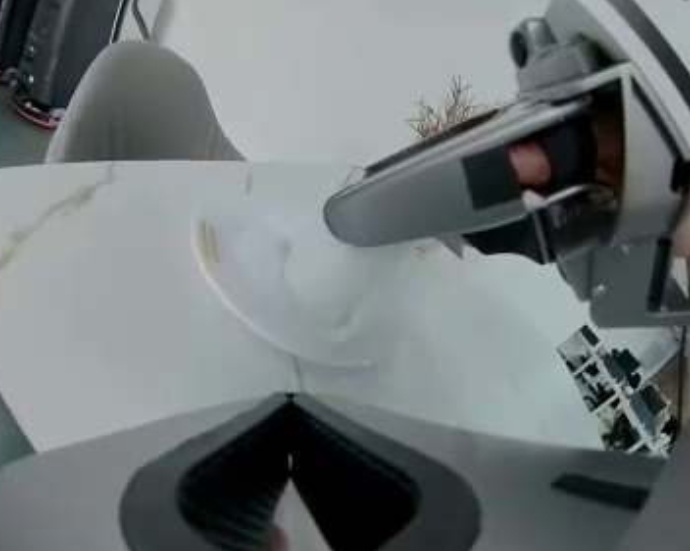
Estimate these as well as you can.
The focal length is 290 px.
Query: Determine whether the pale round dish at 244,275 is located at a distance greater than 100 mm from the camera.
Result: Yes.
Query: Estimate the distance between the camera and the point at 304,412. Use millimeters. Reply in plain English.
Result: Around 96 mm.
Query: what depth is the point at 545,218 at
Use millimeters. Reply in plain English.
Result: That's 145 mm.
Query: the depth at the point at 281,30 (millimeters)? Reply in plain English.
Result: Estimated at 1255 mm.
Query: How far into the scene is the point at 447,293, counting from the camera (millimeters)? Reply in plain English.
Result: The camera is 416 mm from the point at 447,293.
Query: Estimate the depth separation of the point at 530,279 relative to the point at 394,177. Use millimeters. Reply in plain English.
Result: 1122 mm.
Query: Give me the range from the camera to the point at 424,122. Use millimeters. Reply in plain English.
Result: Looks like 430 mm.
